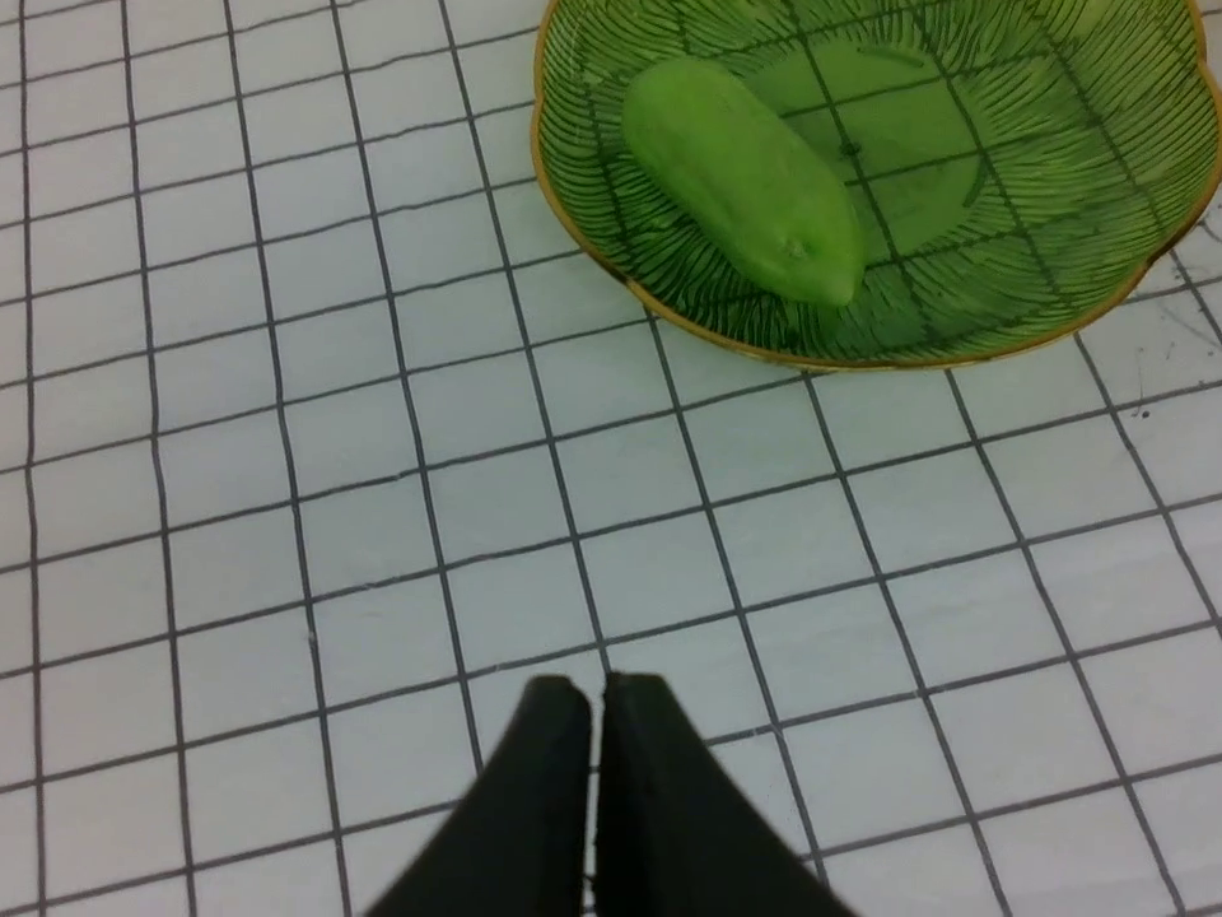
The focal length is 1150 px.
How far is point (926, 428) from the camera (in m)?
0.406
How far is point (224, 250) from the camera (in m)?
0.468
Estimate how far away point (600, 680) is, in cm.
37.9
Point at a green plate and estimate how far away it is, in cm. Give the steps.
Position in the image: (1025, 319)
Edges: (541, 185), (1217, 185)
Size in the image = 1217 - 541 = 676 px
Actual size ~ 23.1 cm
Depth = focal length * actual size / size in the image = 1150 * 23.1 / 676 = 39.3 cm
